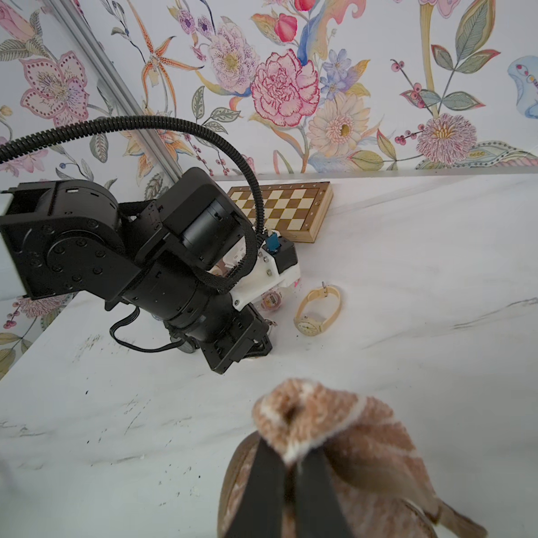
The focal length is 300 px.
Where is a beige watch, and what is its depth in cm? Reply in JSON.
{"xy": [309, 326], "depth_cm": 40.6}
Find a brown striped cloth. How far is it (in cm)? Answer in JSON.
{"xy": [306, 415], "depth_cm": 7.8}
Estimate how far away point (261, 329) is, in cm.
30.7
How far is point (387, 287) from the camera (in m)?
0.411
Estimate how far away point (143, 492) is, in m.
0.356
